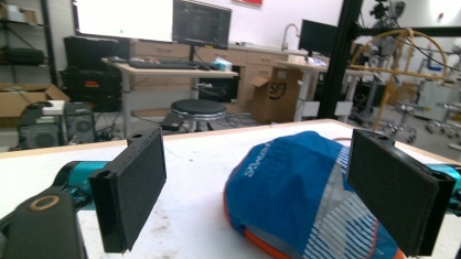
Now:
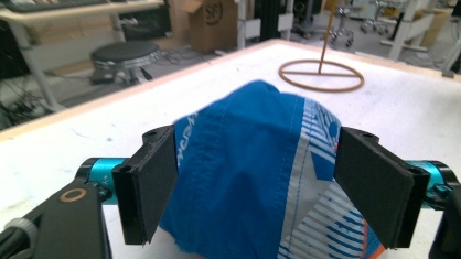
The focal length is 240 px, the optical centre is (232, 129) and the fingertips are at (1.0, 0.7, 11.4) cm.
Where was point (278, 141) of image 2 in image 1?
[321, 162]
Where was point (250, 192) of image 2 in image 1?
[299, 188]
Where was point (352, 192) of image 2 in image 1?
[366, 196]
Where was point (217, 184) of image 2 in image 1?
[279, 180]
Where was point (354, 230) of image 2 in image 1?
[366, 231]
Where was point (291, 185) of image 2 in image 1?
[326, 189]
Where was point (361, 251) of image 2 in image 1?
[370, 248]
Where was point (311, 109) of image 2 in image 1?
[346, 151]
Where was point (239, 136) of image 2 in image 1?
[298, 155]
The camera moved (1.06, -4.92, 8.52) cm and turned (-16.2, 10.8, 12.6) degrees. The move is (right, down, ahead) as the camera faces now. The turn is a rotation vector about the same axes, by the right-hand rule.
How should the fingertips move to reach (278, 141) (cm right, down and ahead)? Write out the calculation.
Match in image 1: (321, 162)
Lens distortion: small
Without the rotation = (321, 162) rotated by (16.2, -10.8, -12.6) degrees = (271, 79)
Parallax in y = 79 − 141 = -62 px
Pixels from centre = 79 − 129 = -50 px
Depth = (focal length × move down − pixels from centre × move ahead) ÷ parallax = (240 × (-4.92) − (-50) × 8.52) ÷ (-62) = (-1180.8 − (-426)) ÷ (-62) = -754.8 ÷ (-62) = 12.2 cm
Right of the camera = (x − centre x) × depth ÷ focal length = (278 − 232) × 12.2 ÷ 240 = 2.3 cm
Down from the camera = (y − centre y) × depth ÷ focal length = (141 − 129) × 12.2 ÷ 240 = 0.6 cm
From the fingertips = (right, down, depth) − fingertips = (2.3, 0.6, 12.2) − (1.0, 0.7, 11.4) = (1.3, -0.1, 0.8) cm
Between the fingers? maybe
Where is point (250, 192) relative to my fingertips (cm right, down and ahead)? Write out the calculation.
Match in image 1: (299, 188)
Lens distortion: small
Without the rotation = (299, 188) rotated by (16.2, -10.8, -12.6) degrees = (255, 108)
Parallax in y = 108 − 192 = -84 px
Pixels from centre = 108 − 129 = -21 px
Depth = (focal length × move down − pixels from centre × move ahead) ÷ parallax = (240 × (-4.92) − (-21) × 8.52) ÷ (-84) = (-1180.8 − (-178.92)) ÷ (-84) = -1001.88 ÷ (-84) = 11.9 cm
Right of the camera = (x − centre x) × depth ÷ focal length = (250 − 232) × 11.9 ÷ 240 = 0.9 cm
Down from the camera = (y − centre y) × depth ÷ focal length = (192 − 129) × 11.9 ÷ 240 = 3.1 cm
From the fingertips = (right, down, depth) − fingertips = (0.9, 3.1, 11.9) − (1.0, 0.7, 11.4) = (-0.1, 2.4, 0.5) cm
Between the fingers? no
